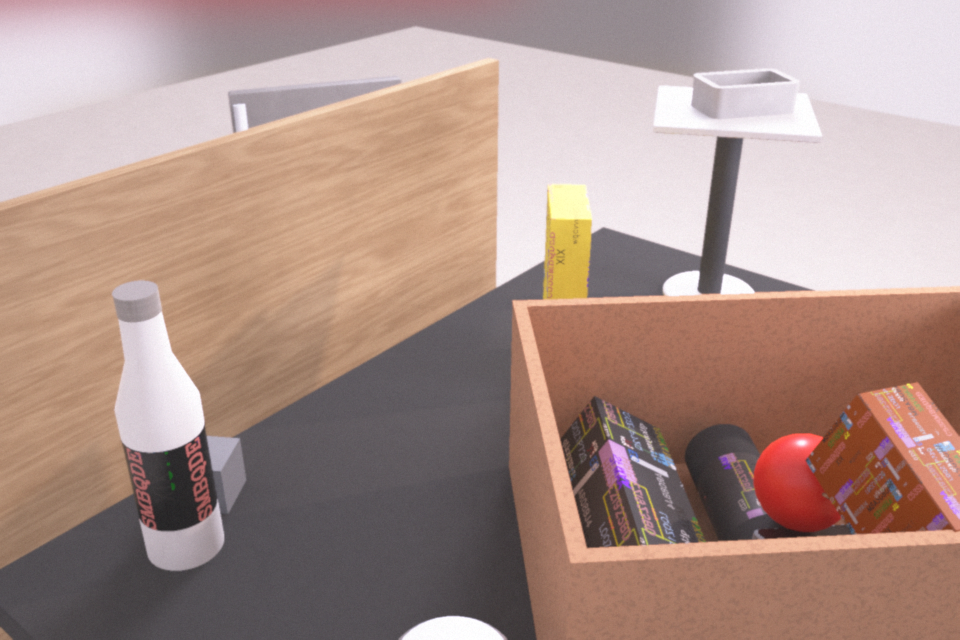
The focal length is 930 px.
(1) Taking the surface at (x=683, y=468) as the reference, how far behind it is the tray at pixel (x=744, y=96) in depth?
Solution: ~144 mm.
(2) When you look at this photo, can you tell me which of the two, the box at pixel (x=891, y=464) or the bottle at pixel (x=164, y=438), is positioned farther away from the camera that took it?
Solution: The bottle.
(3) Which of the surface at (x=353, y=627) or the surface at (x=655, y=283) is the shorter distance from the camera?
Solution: The surface at (x=353, y=627).
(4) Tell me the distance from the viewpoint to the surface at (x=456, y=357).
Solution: ~1006 mm.
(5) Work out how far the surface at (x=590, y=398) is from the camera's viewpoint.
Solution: ~798 mm.
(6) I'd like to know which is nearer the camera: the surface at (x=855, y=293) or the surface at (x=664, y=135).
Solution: The surface at (x=855, y=293).
